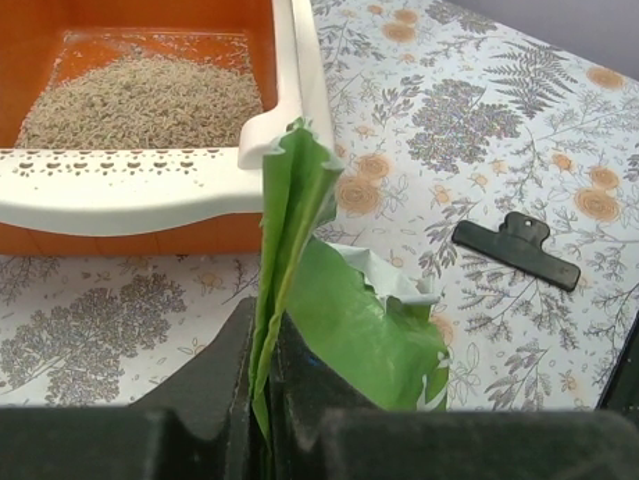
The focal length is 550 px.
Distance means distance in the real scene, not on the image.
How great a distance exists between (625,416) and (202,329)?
0.297 m

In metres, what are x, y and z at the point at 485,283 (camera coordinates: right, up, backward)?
(0.130, -0.034, -0.441)

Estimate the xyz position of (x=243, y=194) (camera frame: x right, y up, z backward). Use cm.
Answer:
(-4.5, 2.7, -31.9)

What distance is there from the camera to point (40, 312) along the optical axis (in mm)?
371

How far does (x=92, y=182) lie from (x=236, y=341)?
0.235m

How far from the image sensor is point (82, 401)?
1.104ft

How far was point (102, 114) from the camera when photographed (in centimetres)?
46.9

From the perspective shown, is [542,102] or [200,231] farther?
[542,102]

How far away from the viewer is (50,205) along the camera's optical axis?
293mm

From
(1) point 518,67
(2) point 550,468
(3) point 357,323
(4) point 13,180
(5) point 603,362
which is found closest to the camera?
(2) point 550,468

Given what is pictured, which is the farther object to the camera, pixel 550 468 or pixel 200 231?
pixel 200 231

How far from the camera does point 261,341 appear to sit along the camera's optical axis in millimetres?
103

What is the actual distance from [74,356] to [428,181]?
331 mm

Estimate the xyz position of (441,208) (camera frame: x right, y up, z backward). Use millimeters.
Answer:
(105, 28, -486)

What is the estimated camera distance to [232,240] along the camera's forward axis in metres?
0.400

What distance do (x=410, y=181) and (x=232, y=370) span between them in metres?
0.427

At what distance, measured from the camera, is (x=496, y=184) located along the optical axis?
1.689ft

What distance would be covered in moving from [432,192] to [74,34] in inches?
16.42

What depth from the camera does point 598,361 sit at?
0.409 metres

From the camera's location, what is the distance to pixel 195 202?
12.29 inches

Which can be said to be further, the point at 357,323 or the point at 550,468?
the point at 357,323

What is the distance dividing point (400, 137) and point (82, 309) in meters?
0.332

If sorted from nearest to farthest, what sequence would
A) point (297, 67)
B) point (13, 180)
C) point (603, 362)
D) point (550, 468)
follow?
point (550, 468), point (13, 180), point (297, 67), point (603, 362)
